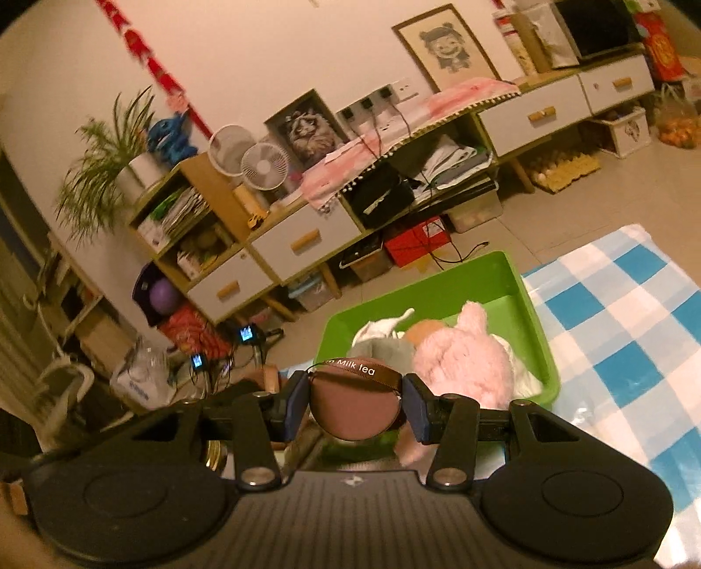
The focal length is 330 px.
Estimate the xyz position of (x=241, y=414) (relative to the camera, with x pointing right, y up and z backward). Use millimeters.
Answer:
(-32, -31, -85)

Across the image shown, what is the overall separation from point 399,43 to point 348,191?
0.675m

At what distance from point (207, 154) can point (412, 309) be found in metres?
1.165

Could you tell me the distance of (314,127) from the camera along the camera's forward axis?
3.783ft

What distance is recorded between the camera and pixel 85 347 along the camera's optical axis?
1.434 meters

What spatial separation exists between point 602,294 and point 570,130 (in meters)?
1.266

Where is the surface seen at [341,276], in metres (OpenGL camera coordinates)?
(-0.046, 0.111, -1.314)

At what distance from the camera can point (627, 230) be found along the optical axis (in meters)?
0.310

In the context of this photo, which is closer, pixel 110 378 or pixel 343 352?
pixel 343 352

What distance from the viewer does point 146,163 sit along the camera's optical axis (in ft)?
3.370

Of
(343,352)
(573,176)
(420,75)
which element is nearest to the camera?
(343,352)

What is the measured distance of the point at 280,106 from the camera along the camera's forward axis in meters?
1.100

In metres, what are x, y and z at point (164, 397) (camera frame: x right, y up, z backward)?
(-1.034, -0.510, -1.532)

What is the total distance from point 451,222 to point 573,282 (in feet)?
2.886

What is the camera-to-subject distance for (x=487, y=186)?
986 millimetres

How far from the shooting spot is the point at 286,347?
1267 mm

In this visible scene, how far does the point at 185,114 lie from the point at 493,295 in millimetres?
1365

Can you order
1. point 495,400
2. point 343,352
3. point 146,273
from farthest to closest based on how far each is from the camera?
point 146,273
point 343,352
point 495,400

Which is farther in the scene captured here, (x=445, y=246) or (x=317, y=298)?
(x=317, y=298)

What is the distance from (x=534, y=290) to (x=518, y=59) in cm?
124.6

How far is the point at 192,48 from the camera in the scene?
91.7 centimetres

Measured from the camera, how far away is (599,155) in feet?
3.149

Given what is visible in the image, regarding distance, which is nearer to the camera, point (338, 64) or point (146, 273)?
point (338, 64)
